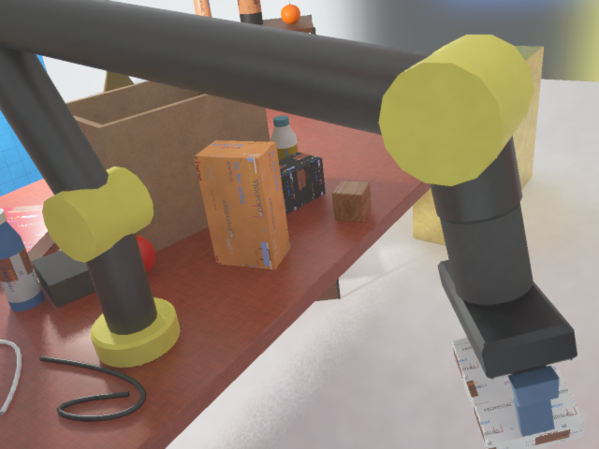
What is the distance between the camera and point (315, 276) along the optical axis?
2.639 ft

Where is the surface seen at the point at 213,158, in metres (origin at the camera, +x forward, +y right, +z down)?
(0.774, -0.117, -0.091)

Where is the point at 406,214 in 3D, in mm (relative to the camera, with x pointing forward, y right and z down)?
(2773, 536, -49)

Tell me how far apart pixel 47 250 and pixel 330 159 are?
0.576 metres

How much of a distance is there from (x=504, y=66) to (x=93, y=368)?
567 mm

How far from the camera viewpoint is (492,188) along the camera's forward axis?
0.354 meters

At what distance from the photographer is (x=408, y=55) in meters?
0.361

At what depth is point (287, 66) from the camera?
38.9cm

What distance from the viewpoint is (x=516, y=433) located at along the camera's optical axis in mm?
403

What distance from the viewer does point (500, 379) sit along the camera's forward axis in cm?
43.4

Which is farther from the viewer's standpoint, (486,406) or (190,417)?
(190,417)

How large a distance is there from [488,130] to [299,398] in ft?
5.142

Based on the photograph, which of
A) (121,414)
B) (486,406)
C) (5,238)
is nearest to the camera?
(486,406)

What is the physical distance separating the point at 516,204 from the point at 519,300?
71mm

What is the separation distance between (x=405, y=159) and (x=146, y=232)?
62.7 cm

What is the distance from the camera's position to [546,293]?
2087mm

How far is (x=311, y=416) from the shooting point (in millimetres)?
1692

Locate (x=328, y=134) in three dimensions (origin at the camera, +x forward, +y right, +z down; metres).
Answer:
(1.350, 0.072, -0.218)

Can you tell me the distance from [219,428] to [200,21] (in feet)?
4.876

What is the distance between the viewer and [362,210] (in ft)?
3.027

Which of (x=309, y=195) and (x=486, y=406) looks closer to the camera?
(x=486, y=406)

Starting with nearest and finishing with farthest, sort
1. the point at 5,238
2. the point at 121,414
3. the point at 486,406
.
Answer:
the point at 486,406, the point at 121,414, the point at 5,238
